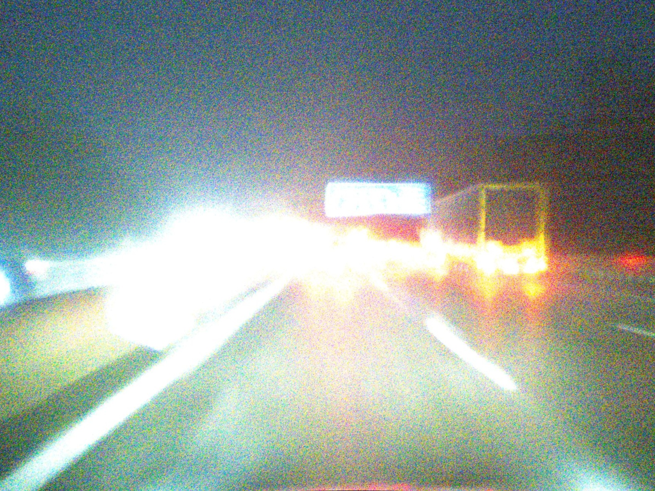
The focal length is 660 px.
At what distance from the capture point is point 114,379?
7394mm

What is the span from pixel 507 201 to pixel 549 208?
68.3 inches

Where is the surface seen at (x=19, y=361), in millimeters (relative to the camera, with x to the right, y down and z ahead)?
(-2955, 1061, 6466)

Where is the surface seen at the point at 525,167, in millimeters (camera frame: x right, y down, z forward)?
(7802, -2909, 25738)

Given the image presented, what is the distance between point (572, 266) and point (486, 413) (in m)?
21.1

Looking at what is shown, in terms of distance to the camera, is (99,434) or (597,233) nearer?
(99,434)

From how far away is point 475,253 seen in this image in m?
25.9

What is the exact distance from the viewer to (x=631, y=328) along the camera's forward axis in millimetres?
12251

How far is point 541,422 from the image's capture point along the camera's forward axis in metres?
5.76

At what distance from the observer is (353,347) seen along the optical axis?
964cm

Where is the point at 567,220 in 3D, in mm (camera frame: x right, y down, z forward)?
(9424, -948, 25633)

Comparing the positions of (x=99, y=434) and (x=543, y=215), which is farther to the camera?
(x=543, y=215)

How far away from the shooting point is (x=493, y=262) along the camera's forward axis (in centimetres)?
2579

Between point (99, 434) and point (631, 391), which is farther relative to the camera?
point (631, 391)

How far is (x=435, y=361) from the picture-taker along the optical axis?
28.1 feet

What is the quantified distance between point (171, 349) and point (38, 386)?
116 inches

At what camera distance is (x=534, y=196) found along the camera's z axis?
2588 cm

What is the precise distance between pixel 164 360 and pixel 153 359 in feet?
1.93

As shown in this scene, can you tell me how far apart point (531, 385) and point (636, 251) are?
35.8 m

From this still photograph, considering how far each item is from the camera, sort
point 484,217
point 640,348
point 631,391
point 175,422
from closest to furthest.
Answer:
point 175,422 < point 631,391 < point 640,348 < point 484,217

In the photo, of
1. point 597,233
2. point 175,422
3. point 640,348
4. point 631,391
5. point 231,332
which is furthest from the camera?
point 597,233

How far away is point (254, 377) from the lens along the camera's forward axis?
767cm

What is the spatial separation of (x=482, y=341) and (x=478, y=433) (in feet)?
15.0
